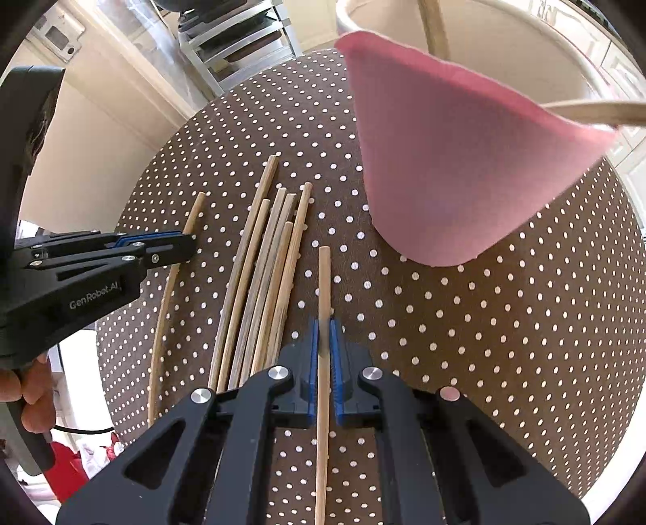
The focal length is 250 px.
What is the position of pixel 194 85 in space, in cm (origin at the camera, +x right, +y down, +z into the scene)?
(-37.7, -52.5, 52.3)

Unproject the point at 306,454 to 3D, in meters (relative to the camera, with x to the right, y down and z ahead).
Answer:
(-0.009, 0.108, 0.110)

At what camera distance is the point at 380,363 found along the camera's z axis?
116 millimetres

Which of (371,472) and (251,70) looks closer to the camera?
(371,472)

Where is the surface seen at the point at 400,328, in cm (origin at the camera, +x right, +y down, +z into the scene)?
(4.0, 3.3, 11.8)

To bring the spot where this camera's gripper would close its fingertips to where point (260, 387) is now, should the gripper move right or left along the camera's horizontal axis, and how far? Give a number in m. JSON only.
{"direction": "left", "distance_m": 0.020}

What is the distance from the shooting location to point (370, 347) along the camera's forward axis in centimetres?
11.9

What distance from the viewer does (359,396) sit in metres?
0.07

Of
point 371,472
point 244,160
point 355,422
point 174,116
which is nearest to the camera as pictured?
point 355,422

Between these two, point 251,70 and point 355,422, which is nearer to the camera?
point 355,422

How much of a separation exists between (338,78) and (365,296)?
174 millimetres

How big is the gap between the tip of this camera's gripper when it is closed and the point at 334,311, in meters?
0.01

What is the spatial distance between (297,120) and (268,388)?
0.562 ft

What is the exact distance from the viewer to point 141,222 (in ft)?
0.57

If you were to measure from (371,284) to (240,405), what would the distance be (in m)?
0.09

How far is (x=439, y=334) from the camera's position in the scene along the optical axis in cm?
11.3

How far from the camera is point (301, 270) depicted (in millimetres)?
136

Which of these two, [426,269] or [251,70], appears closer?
[426,269]

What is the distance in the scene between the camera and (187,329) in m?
0.14

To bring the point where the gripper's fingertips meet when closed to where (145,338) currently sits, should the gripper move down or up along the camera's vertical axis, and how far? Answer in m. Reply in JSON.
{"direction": "down", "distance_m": 0.022}

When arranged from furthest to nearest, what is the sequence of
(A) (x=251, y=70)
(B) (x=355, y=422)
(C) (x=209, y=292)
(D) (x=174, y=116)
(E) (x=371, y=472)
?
1. (A) (x=251, y=70)
2. (D) (x=174, y=116)
3. (C) (x=209, y=292)
4. (E) (x=371, y=472)
5. (B) (x=355, y=422)

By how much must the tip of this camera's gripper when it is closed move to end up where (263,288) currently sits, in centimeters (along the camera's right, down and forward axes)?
(-3.3, -2.3, 0.2)

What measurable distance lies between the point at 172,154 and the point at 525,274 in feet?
0.95

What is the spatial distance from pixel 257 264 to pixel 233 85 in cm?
74.5

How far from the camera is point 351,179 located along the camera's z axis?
0.467 ft

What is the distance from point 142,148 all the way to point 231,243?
233mm

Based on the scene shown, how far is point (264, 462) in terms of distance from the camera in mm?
45
